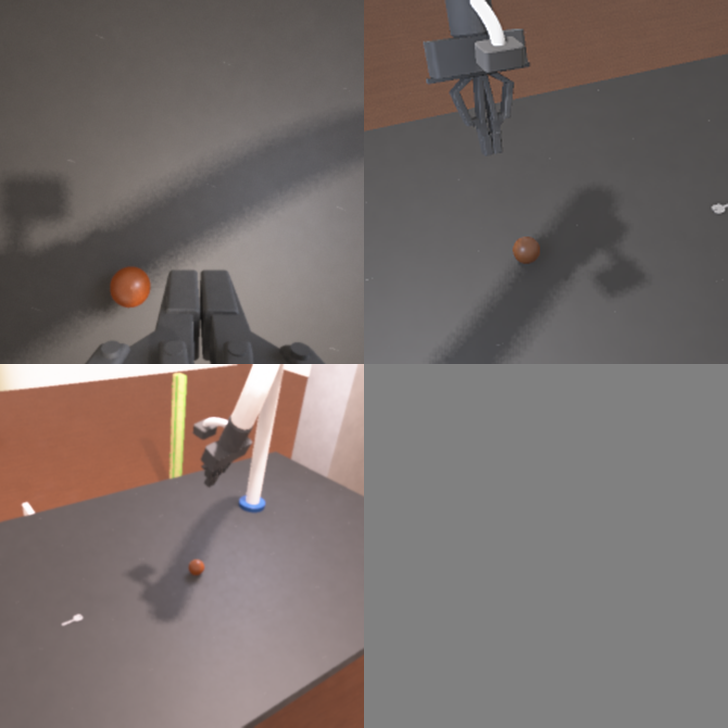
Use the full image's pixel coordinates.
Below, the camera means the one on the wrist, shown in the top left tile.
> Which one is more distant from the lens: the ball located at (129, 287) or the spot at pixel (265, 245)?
Between the ball located at (129, 287) and the spot at pixel (265, 245), the more distant from the lens is the spot at pixel (265, 245).
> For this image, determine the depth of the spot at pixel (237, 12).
The estimated depth of the spot at pixel (237, 12) from the camera is 467 millimetres.
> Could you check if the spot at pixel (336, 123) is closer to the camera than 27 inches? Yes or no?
yes
